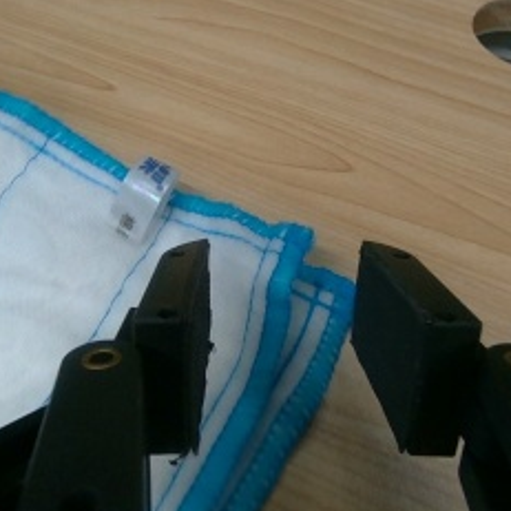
Jaw opening for the small white label? (Unit: meters)
=> 0.013
Give an estimate of the overall length of the small white label. (Unit: meters)
=> 0.023
What's the distance from my viewpoint to the small white label? (Unit: meters)
=> 0.136
